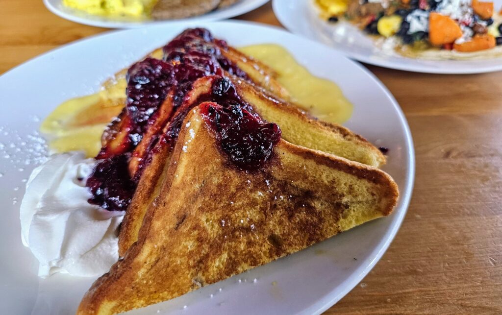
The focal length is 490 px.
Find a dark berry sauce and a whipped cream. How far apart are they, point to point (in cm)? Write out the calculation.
Dark berry sauce: at (146, 104), depth ≈ 27.1 cm
Whipped cream: at (67, 219), depth ≈ 23.4 cm
Offset in the image plane ≈ 6.7 cm
Depth offset = 27.1 − 23.4 = 3.7 cm
Total distance = √(offset in the image plane² + depth offset²) = √(6.7² + 3.7²) = 7.7 cm
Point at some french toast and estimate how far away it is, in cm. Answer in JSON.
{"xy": [175, 103], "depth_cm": 26.0}
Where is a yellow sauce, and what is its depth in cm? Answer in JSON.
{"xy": [110, 102], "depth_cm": 32.9}
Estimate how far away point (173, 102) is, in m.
0.262
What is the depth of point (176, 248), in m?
0.219
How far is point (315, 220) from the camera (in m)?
0.231
